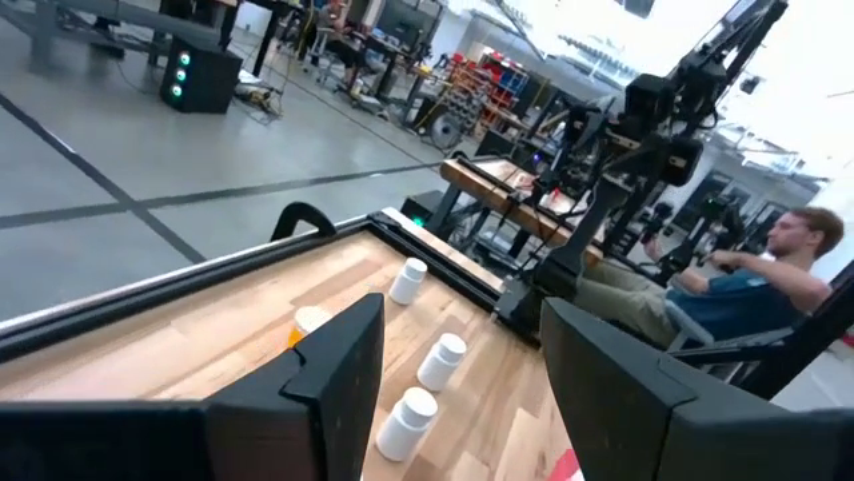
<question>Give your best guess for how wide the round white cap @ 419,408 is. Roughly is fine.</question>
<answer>3 centimeters</answer>
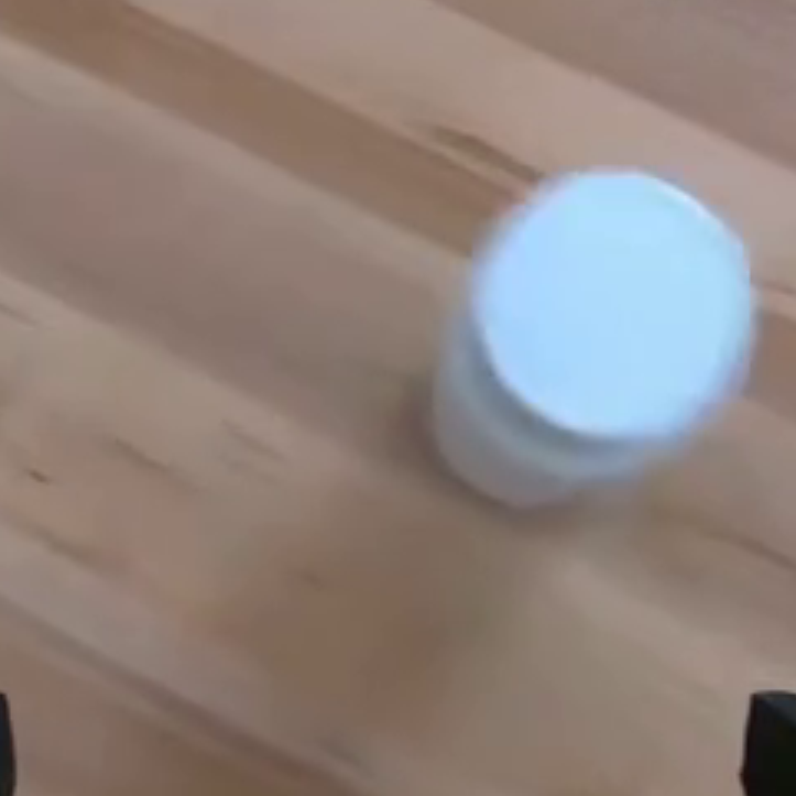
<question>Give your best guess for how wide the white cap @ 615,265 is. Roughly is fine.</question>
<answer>4 centimeters</answer>
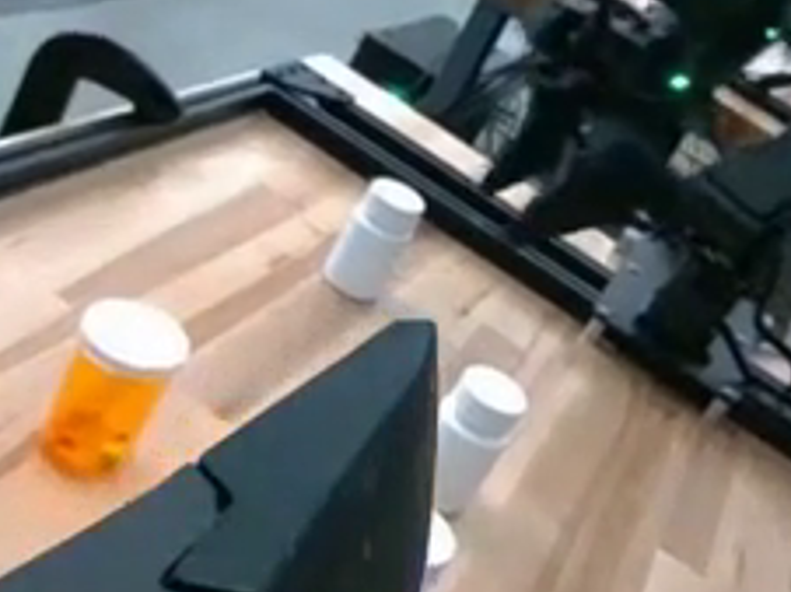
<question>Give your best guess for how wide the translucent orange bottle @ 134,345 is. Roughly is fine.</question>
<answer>4 centimeters</answer>
